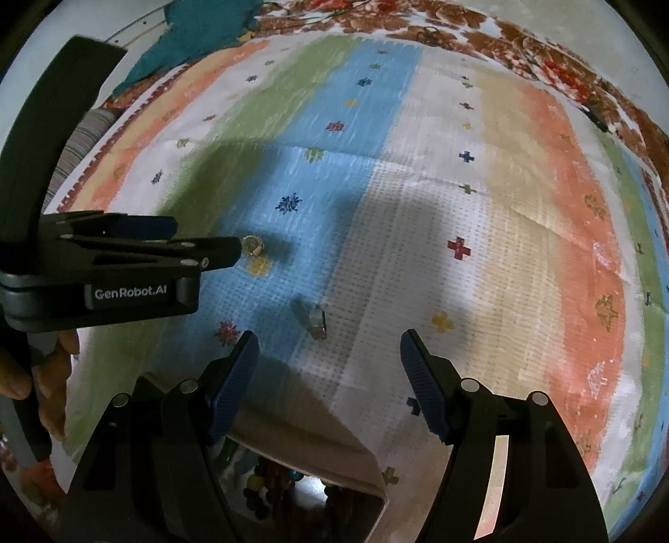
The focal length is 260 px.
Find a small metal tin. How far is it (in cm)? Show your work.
Location: (317, 327)
Edges: (315, 307), (317, 339)
Size in pixels = sqrt((317 - 315)**2 + (339 - 307)**2) = 32 px
Real size ~ 2.2 cm
Depth = focal length * real size / size in pixels = 260 * 2.2 / 32 = 17.9 cm
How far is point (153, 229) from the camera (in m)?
0.16
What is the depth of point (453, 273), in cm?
17.3
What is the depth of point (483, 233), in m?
0.18
